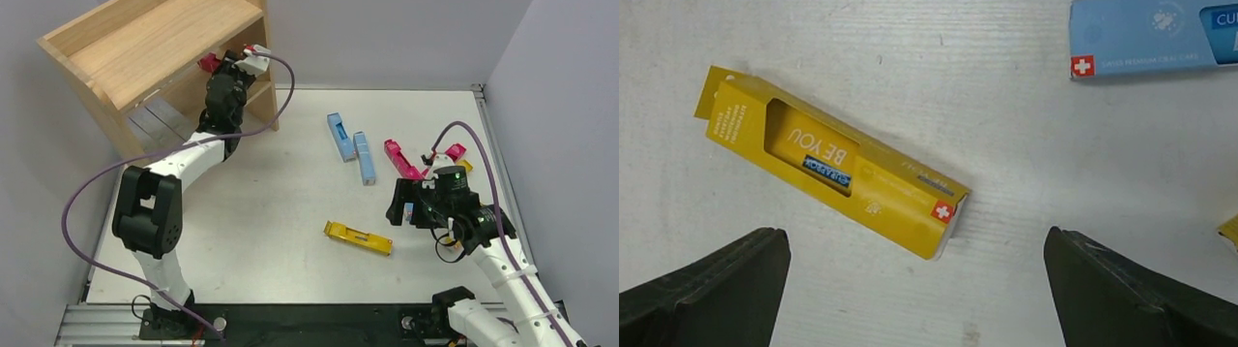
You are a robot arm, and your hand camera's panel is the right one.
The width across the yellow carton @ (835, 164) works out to 48 mm.
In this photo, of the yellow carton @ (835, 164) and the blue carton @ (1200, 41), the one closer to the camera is the blue carton.
